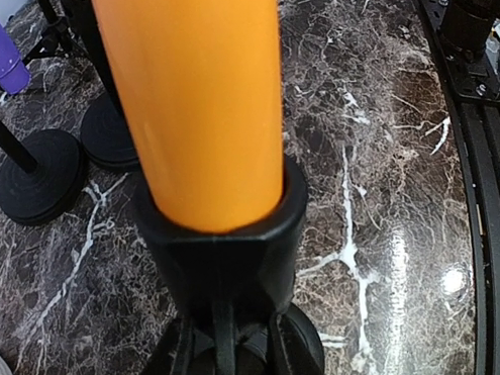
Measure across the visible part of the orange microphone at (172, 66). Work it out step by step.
Actual span: about 2.8 cm
Endpoints: (114, 72), (279, 56)
Span in the image = sqrt((279 - 114)^2 + (72 - 56)^2) = 166 px
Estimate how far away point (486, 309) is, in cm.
19.9
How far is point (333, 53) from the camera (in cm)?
37.5
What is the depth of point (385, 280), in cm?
23.0
